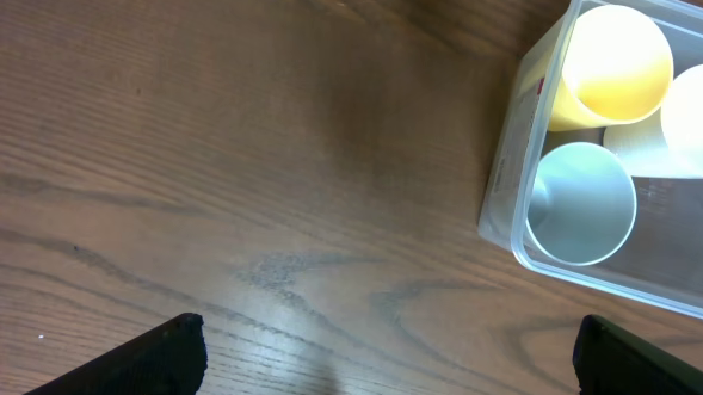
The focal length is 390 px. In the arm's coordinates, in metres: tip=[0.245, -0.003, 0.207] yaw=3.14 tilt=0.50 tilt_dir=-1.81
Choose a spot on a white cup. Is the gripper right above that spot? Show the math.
White cup: at (698, 140)
Spot straight below the gripper: (349, 249)
Offset right in the picture ≈ 0.225 m
Offset up in the picture ≈ 0.078 m
Picture right, in the arm's axes = (cos(yaw), sin(yaw)) = (cos(3.14), sin(3.14)) = (-1.000, 0.002)
Picture up, in the arm's axes = (-sin(yaw), cos(yaw)) = (-0.002, -1.000)
Move = offset right * picture right + offset up * picture up = 0.225 * (-1.000, 0.002) + 0.078 * (-0.002, -1.000) = (-0.225, -0.078) m
Goal = tip + move = (0.245, -0.003) + (-0.225, -0.078) = (0.020, -0.081) m
Distance to move = sqrt((-0.225)^2 + (-0.078)^2) = 0.238 m
Lined up (within 0.02 m)? 0.238 >= 0.02, so no
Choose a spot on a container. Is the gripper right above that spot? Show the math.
Container: at (685, 267)
Spot straight below the gripper: (349, 249)
Offset right in the picture ≈ 0.298 m
Offset up in the picture ≈ -0.018 m
Picture right, in the arm's axes = (cos(yaw), sin(yaw)) = (cos(3.14), sin(3.14)) = (-1.000, 0.002)
Picture up, in the arm's axes = (-sin(yaw), cos(yaw)) = (-0.002, -1.000)
Move = offset right * picture right + offset up * picture up = 0.298 * (-1.000, 0.002) + (-0.018) * (-0.002, -1.000) = (-0.298, 0.019) m
Goal = tip + move = (0.245, -0.003) + (-0.298, 0.019) = (-0.053, 0.016) m
Distance to move = sqrt((-0.298)^2 + 0.019^2) = 0.299 m
Lined up (within 0.02 m)? 0.299 >= 0.02, so no
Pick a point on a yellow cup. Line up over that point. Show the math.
Yellow cup: at (618, 60)
Spot straight below the gripper: (349, 249)
Offset right in the picture ≈ 0.181 m
Offset up in the picture ≈ 0.136 m
Picture right, in the arm's axes = (cos(yaw), sin(yaw)) = (cos(3.14), sin(3.14)) = (-1.000, 0.002)
Picture up, in the arm's axes = (-sin(yaw), cos(yaw)) = (-0.002, -1.000)
Move = offset right * picture right + offset up * picture up = 0.181 * (-1.000, 0.002) + 0.136 * (-0.002, -1.000) = (-0.181, -0.136) m
Goal = tip + move = (0.245, -0.003) + (-0.181, -0.136) = (0.064, -0.139) m
Distance to move = sqrt((-0.181)^2 + (-0.136)^2) = 0.226 m
Lined up before the move (within 0.02 m)? 0.226 >= 0.02, so no
